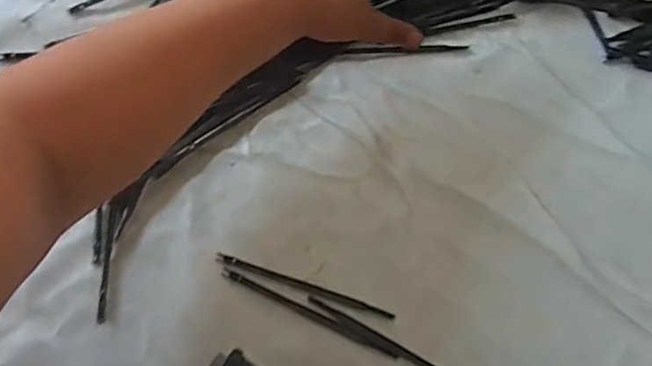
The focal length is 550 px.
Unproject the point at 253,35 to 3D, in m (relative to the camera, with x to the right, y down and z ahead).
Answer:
(-0.049, -0.099, 0.358)

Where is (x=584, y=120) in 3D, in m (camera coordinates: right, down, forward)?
(0.211, -0.055, 0.496)

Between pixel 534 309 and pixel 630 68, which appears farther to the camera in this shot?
pixel 630 68

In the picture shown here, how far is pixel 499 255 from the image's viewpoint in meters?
0.432

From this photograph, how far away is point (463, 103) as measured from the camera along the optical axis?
48.7 centimetres

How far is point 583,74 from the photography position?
1.701ft

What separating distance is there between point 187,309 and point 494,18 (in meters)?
0.385

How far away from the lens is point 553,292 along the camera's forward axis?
1.396ft

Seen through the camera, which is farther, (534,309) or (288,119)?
(288,119)

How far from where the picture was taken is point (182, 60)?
31.9 cm

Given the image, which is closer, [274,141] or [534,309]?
[534,309]

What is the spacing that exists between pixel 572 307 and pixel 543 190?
0.294 feet

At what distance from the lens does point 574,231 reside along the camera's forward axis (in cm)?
45.8

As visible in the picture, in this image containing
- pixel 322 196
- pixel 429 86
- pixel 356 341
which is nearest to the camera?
pixel 356 341

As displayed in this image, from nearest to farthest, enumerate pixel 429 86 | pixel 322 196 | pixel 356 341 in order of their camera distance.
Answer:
pixel 356 341 → pixel 322 196 → pixel 429 86

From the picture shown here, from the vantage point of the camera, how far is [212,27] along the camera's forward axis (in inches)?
12.91

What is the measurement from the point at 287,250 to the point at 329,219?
0.042m

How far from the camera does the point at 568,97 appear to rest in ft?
1.661

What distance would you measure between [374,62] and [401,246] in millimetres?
173

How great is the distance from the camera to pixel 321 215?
1.438 feet

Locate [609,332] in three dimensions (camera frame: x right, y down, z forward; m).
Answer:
(0.191, 0.100, 0.427)

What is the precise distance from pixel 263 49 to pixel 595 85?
306 millimetres

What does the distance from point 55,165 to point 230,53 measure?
5.28 inches
